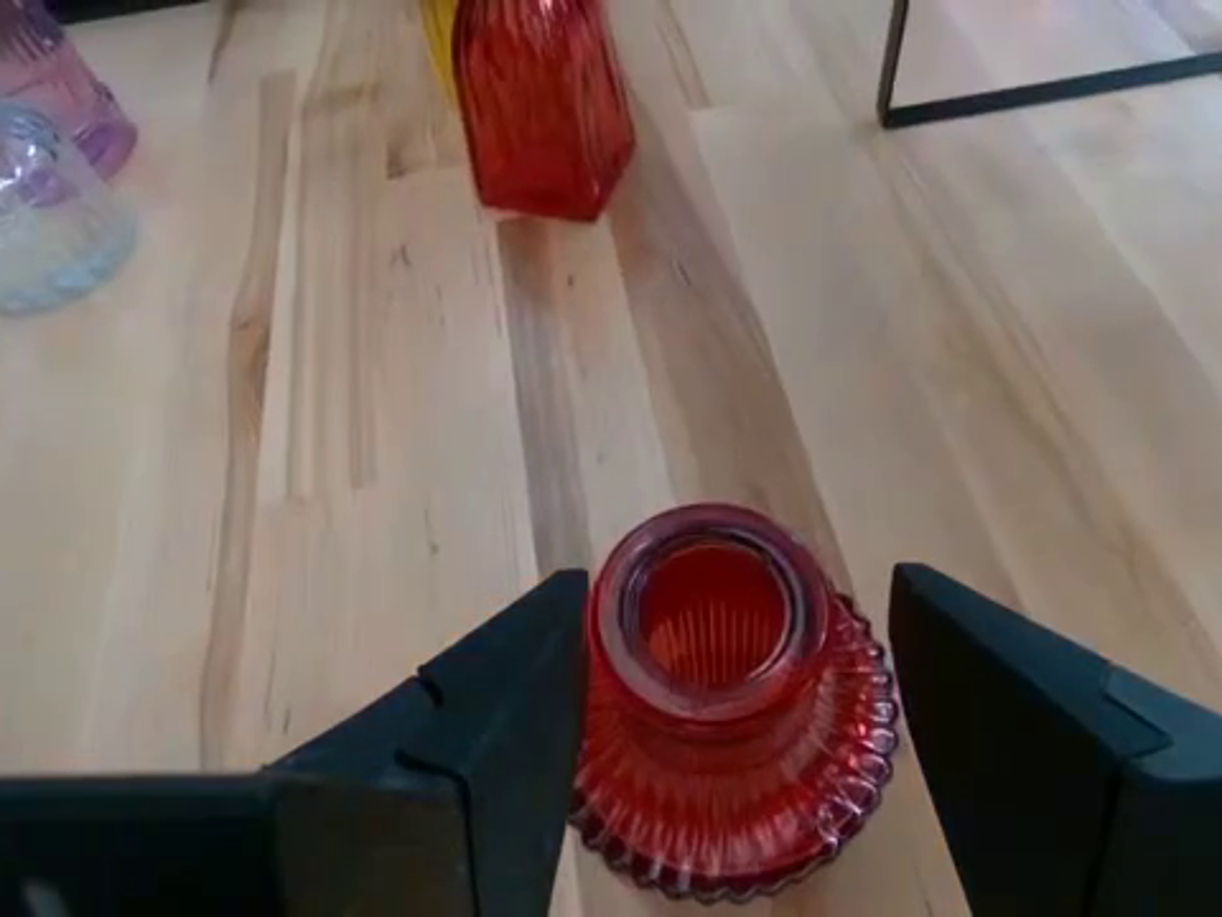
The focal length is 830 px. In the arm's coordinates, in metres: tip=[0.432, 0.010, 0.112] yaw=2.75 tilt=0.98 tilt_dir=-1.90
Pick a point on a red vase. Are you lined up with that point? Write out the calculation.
Red vase: pixel (538, 77)
Spot straight below the gripper: (751, 809)
Offset right in the picture ≈ -0.059 m
Offset up in the picture ≈ 0.221 m
Picture right, in the arm's axes = (cos(yaw), sin(yaw)) = (cos(2.75), sin(2.75)) = (-0.924, 0.382)
Picture up, in the arm's axes = (-sin(yaw), cos(yaw)) = (-0.382, -0.924)
Move = offset right × picture right + offset up × picture up = -0.059 × (-0.924, 0.382) + 0.221 × (-0.382, -0.924) = (-0.030, -0.227) m
Target = tip + move = (0.432, 0.010) + (-0.030, -0.227) = (0.402, -0.217) m
Distance to move = √((-0.030)² + (-0.227)²) = 0.229 m
Lined up (within 0.02 m)? 0.229 ≥ 0.02, so no
